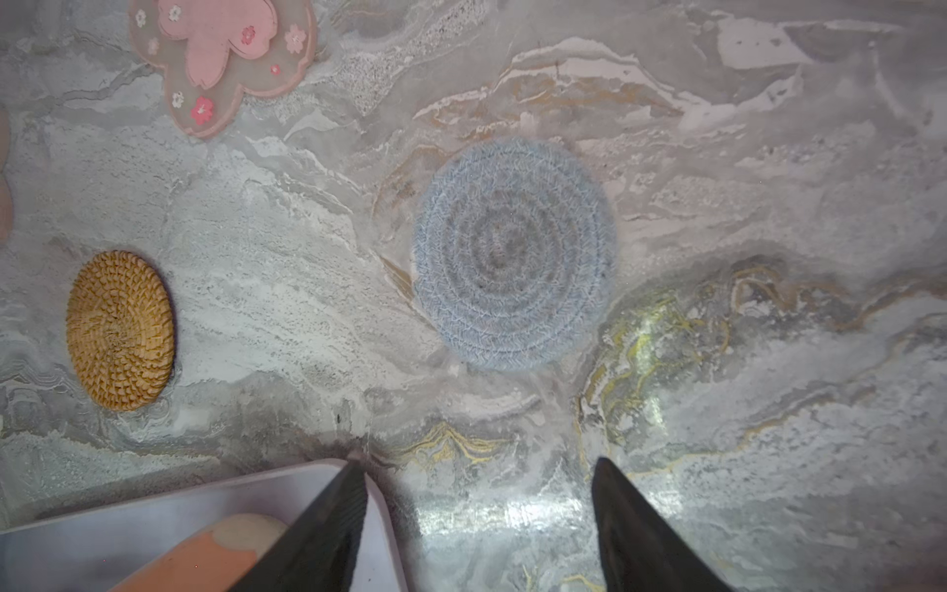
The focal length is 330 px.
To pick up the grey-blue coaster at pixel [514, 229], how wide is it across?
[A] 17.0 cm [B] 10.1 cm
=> [B]
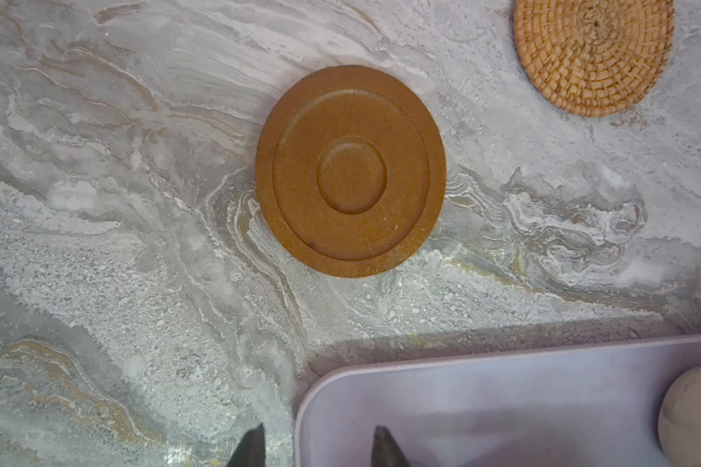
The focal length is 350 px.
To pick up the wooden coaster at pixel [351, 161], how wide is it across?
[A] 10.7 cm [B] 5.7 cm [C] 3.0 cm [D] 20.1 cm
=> [A]
